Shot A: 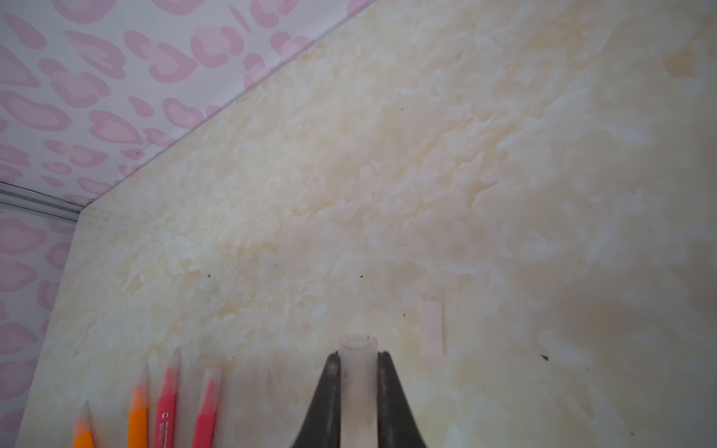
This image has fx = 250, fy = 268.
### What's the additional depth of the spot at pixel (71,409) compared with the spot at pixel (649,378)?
21.6 cm

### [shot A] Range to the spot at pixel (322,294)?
22.8 cm

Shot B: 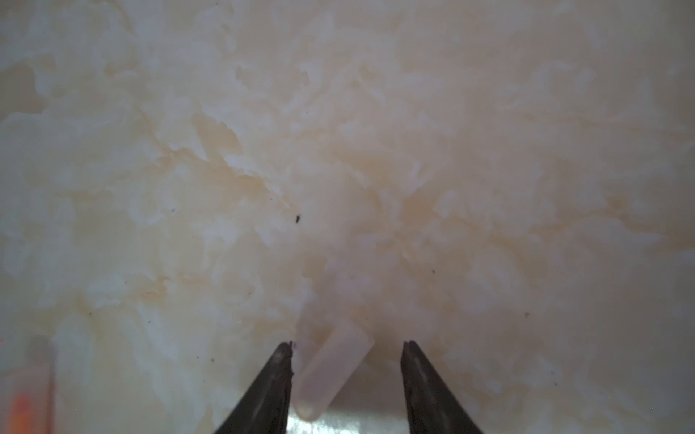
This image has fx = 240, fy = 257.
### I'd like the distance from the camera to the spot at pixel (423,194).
10.7 cm

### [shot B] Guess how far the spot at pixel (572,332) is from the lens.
9.9 cm

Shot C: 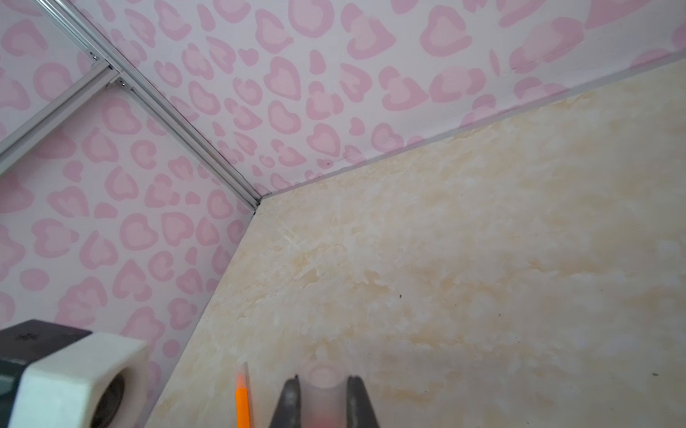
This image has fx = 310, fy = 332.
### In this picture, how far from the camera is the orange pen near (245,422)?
36.0 cm

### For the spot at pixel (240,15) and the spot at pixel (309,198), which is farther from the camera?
the spot at pixel (309,198)

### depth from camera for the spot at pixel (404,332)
33.2 cm

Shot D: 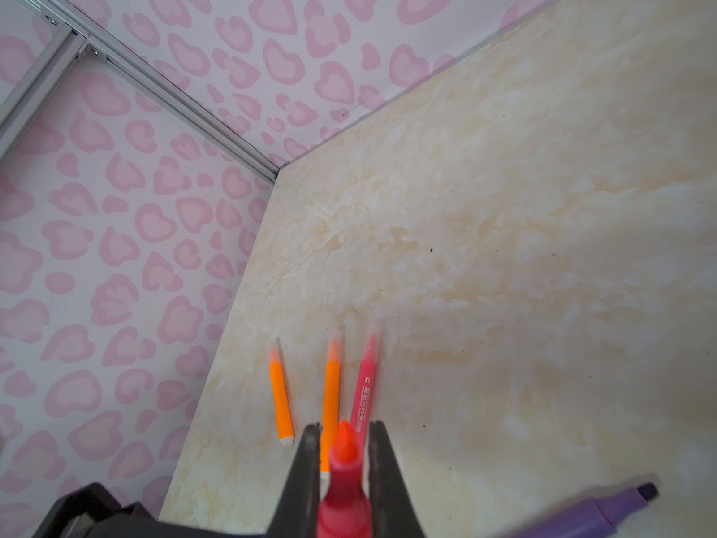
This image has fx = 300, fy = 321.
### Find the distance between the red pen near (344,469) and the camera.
8.7 cm

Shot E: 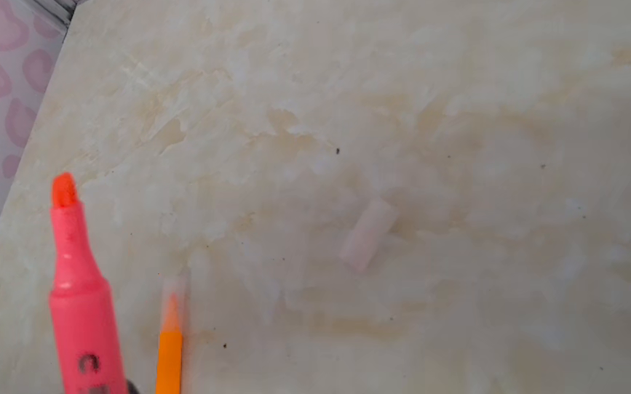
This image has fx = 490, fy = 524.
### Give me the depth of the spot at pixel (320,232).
29.5 cm

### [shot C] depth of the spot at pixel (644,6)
35.9 cm

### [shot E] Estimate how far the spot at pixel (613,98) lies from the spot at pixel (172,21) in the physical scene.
35.9 cm

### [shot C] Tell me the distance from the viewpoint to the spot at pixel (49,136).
50.3 cm

